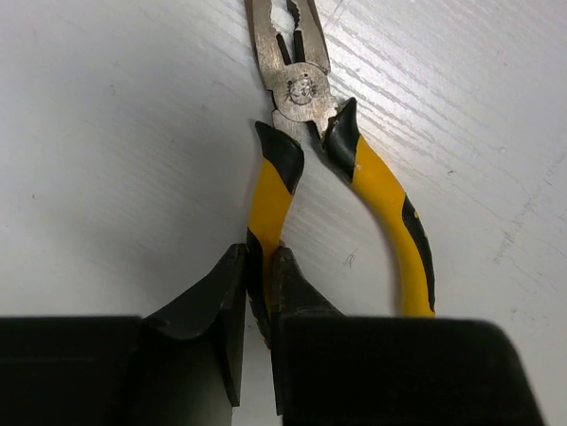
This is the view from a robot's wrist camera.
> How far off is pixel column 246, row 205 from whoever took this picture (centimetres)? Tell me briefly.
The estimated depth of pixel column 246, row 205 from the camera is 14.6 cm.
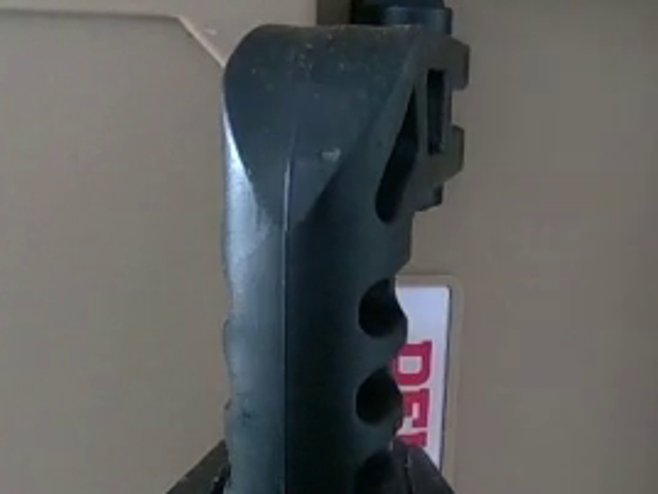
> How far off is pixel column 322, row 492 from whoever took this picture (centimetres)? Tell me briefly.
The estimated depth of pixel column 322, row 492 from the camera is 10.1 cm.
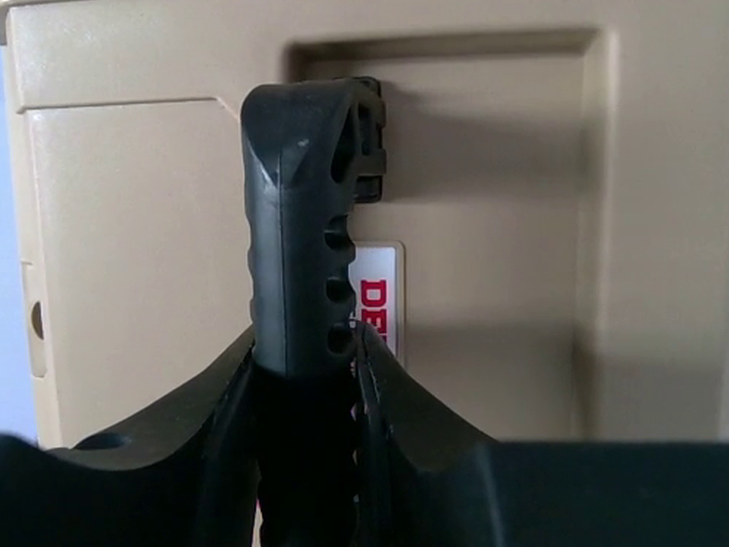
> How far off is pixel column 337, row 293 from whoever took this picture (centimetres)? Tell me briefly.
The estimated depth of pixel column 337, row 293 from the camera is 10.6 cm.
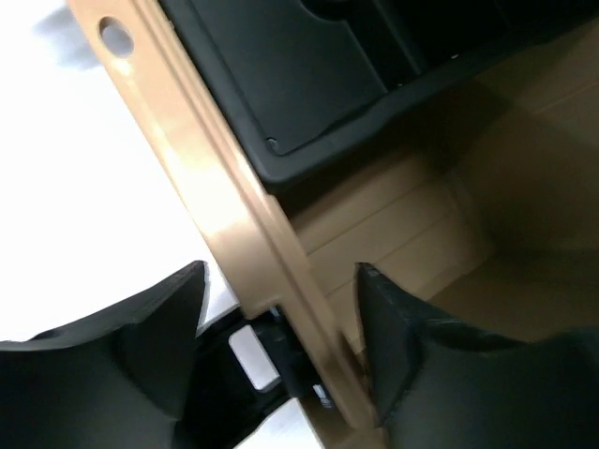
> How far off is pixel column 321, row 335 from whoever took this picture (centimetres)? Tell me briefly.
The estimated depth of pixel column 321, row 335 from the camera is 12.7 cm.
